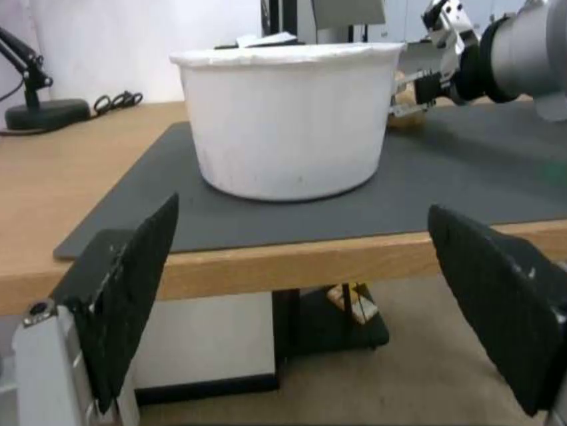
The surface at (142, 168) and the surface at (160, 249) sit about 30.1 centimetres from each other.
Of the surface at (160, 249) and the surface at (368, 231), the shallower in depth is the surface at (160, 249).
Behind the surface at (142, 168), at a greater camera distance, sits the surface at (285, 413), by 67.0 centimetres.
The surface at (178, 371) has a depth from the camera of 106.6 centimetres.
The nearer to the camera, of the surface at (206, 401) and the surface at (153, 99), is the surface at (153, 99).
